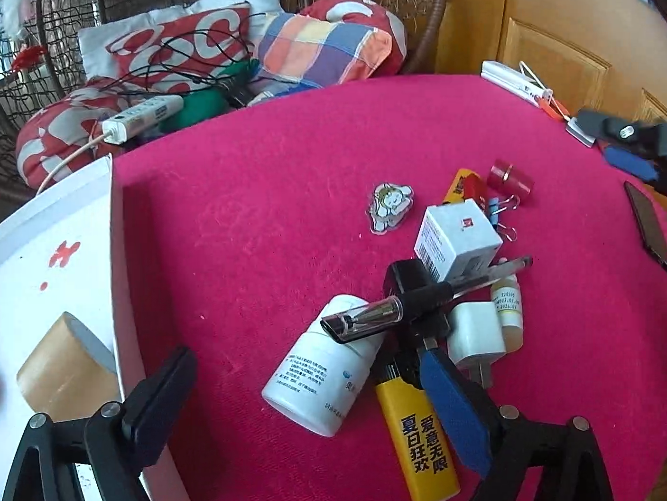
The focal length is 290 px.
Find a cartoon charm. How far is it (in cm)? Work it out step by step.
Position in the image: (387, 205)
Edges: (368, 207), (408, 211)
Size in the image = sqrt((408 - 368)^2 + (211 - 207)^2) = 40 px
True size ≈ 2.7 cm
Distance = focal length * true size / size in the image = 290 * 2.7 / 40 = 19.6 cm
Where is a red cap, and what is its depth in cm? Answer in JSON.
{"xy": [508, 177], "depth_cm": 19.2}
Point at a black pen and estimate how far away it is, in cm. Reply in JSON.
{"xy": [426, 303], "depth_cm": 11.9}
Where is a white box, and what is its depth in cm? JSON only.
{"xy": [457, 241], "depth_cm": 12.4}
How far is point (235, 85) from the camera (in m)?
0.45
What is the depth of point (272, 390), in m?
0.11
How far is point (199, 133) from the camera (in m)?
0.29
